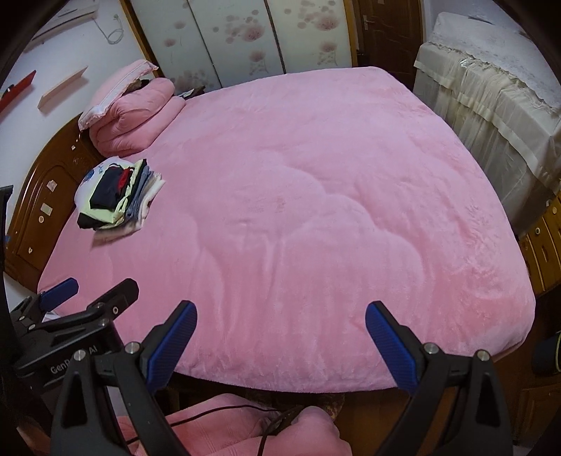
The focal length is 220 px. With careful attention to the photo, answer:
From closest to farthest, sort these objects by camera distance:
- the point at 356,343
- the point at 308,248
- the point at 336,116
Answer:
1. the point at 356,343
2. the point at 308,248
3. the point at 336,116

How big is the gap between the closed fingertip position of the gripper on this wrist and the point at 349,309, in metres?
0.277

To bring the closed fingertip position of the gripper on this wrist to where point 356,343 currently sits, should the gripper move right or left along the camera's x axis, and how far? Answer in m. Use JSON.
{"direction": "right", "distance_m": 0.132}

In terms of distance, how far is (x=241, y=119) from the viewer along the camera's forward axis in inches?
34.90

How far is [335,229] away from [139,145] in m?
1.255

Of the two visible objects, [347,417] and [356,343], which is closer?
[356,343]

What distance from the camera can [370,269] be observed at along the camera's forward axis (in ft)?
1.279

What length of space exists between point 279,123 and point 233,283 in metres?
0.664

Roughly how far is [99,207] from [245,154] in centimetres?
59.4

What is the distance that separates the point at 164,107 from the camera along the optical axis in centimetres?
111.4

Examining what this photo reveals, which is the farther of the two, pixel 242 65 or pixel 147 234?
pixel 242 65

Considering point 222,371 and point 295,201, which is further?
point 295,201

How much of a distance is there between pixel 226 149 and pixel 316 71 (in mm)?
1054

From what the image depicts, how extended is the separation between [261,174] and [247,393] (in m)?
0.816

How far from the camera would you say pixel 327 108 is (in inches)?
31.07

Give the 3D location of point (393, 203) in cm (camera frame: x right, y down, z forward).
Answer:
(26.7, -8.6, 45.1)

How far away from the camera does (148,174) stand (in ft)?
2.215

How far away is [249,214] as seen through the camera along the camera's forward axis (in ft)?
1.765

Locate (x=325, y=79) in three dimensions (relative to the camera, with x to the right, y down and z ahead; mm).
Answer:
(278, -987, 1033)

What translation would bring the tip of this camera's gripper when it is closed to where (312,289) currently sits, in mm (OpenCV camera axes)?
(59, 59, 269)

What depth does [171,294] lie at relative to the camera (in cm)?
46.4

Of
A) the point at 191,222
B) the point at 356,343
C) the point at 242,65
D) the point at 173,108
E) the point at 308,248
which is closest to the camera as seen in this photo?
the point at 356,343

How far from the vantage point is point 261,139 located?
734 mm

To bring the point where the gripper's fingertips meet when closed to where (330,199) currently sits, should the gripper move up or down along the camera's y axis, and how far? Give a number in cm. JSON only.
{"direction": "up", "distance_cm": 13.4}

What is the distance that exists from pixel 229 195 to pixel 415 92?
83.49 inches

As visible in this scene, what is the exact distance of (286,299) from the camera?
15.72 inches

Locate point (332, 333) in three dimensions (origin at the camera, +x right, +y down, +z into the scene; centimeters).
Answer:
(9.3, 16.6, 34.7)
